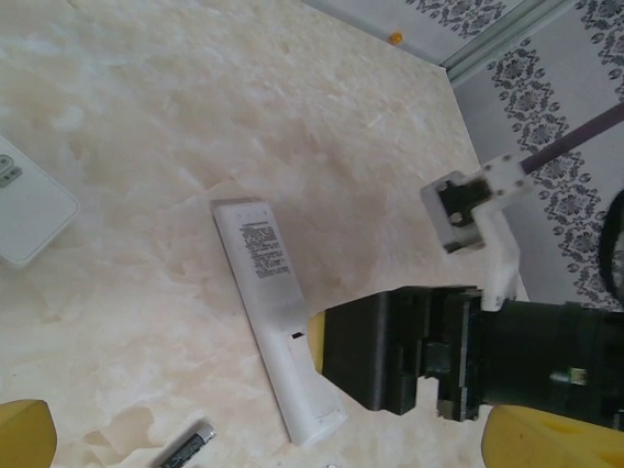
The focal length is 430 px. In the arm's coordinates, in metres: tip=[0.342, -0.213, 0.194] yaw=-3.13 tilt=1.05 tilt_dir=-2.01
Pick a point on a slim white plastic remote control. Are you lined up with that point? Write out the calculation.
Slim white plastic remote control: pixel (268, 286)
Going straight down, the gripper lands at: (61, 450)
Error right in the picture ≈ 0.119 m
Error up in the picture ≈ 0.118 m
Picture right, in the arm's axes = (cos(yaw), sin(yaw)) = (cos(-3.13), sin(-3.13)) = (-1.000, -0.012)
Picture up, in the arm's axes = (-sin(yaw), cos(yaw)) = (0.012, -1.000)
Move = error right · picture right + error up · picture up = 0.119 · (-1.000, -0.012) + 0.118 · (0.012, -1.000) = (-0.118, -0.119) m
Target = tip + move = (0.342, -0.213) + (-0.118, -0.119) = (0.224, -0.332) m
Length of the move = √((-0.118)² + (-0.119)²) = 0.168 m
Lined up (within 0.02 m)? 0.168 ≥ 0.02, so no
